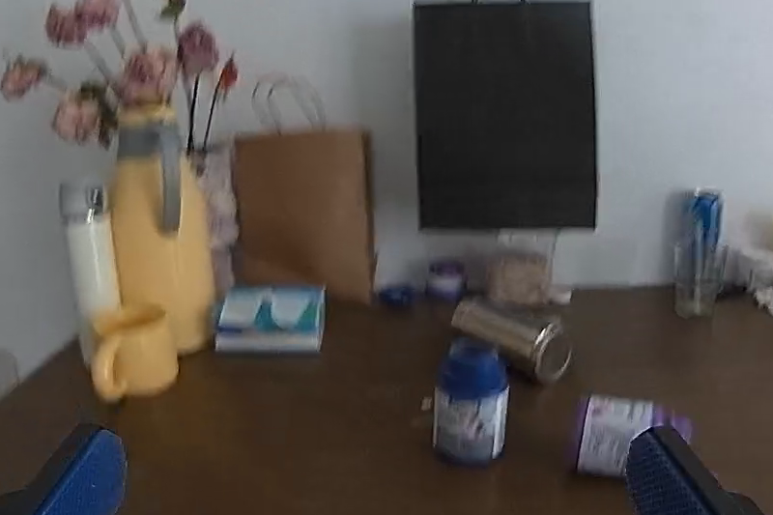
If the yellow mug were nudged slightly to the left from the camera's view, would the yellow mug and the purple jar @ (615,436) end up further apart or closer together? further apart
From the camera's view, which side of the blue jar @ (471,405) should I push, left or right, to slide it toward the yellow jug? right
Facing the camera, which way do I nudge the purple jar @ (615,436) so it gets nearer the yellow mug, my left or right? right
If a person has spotted the yellow jug, is looking rightward in the picture the right advice for finding the steel tumbler? yes
Suppose the photo is turned upside down. Does the purple jar @ (615,436) end up nearer the top than the yellow mug? yes
Would it be incorrect to say the purple jar @ (615,436) sits farther from the lens than the yellow jug? yes
